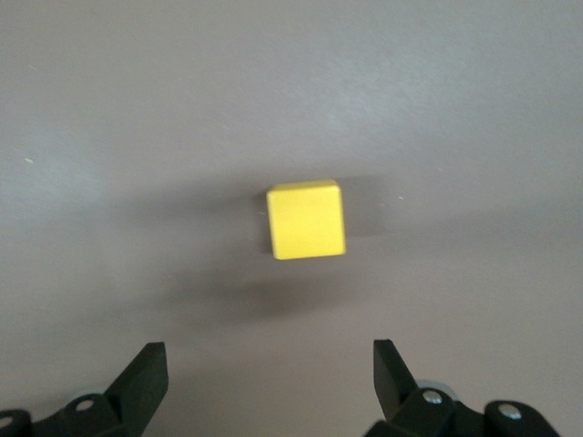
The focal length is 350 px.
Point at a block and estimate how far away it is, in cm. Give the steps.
Pixel: (306, 218)
Endpoints: (270, 223), (342, 216)
Apparent size = √((342 − 270)² + (223 − 216)²) = 72 px
Real size ≈ 5.4 cm
Depth = focal length × real size ÷ apparent size = 350 × 5.4 ÷ 72 = 26.3 cm
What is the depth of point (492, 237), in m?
0.295
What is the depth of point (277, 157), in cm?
28.8
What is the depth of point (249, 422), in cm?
34.0
